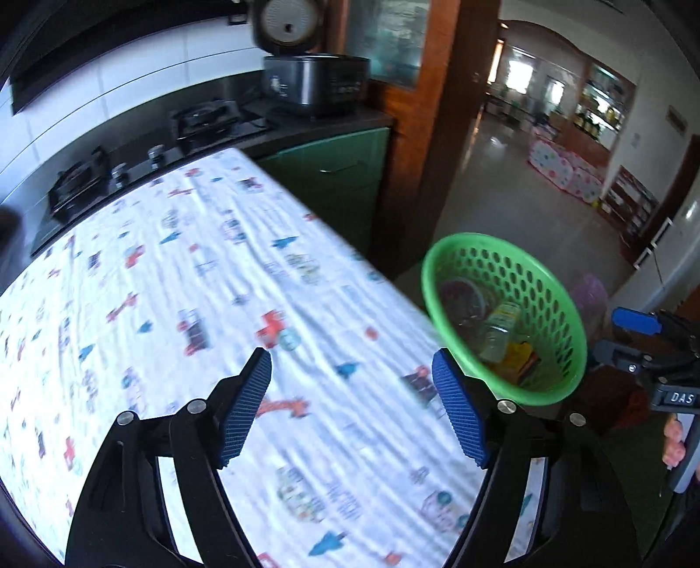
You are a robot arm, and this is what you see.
Tell me the distance from the camera to the spot at pixel (242, 225). Give it in cm.
about 32.3 centimetres
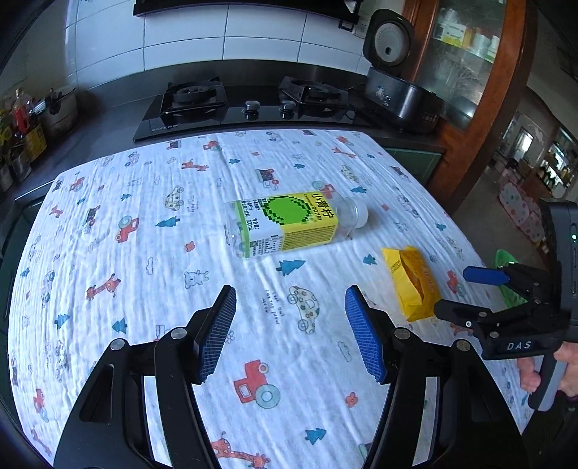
Tell me the distance from the camera to the spot at pixel (230, 276). Give it in cm.
about 21.5 centimetres
